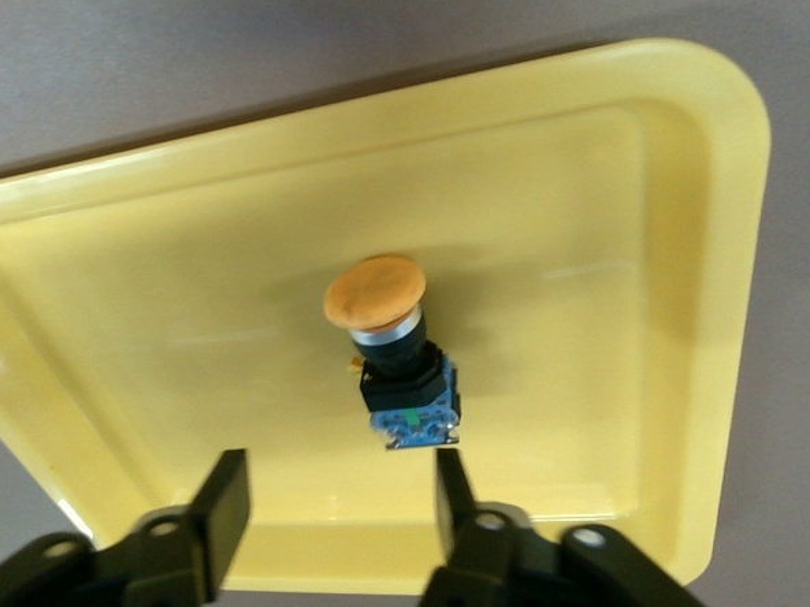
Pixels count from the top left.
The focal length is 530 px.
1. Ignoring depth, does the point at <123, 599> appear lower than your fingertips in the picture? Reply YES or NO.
YES.
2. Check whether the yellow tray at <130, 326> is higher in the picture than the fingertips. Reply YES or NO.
YES.
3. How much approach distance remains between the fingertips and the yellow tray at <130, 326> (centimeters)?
I'd say 9.4 cm.
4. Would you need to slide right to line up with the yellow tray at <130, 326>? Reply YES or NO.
NO.
